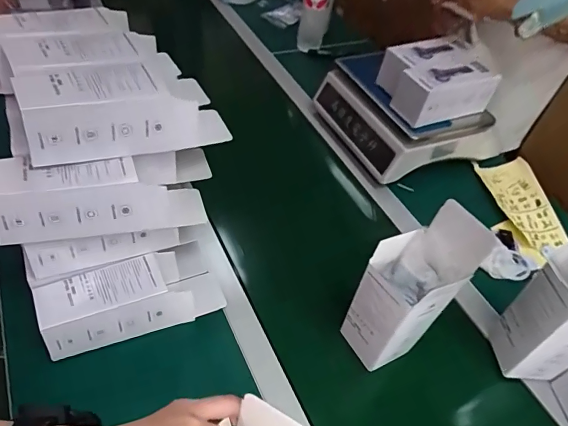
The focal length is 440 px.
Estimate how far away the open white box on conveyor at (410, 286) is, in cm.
53.2
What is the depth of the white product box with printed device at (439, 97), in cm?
77.0
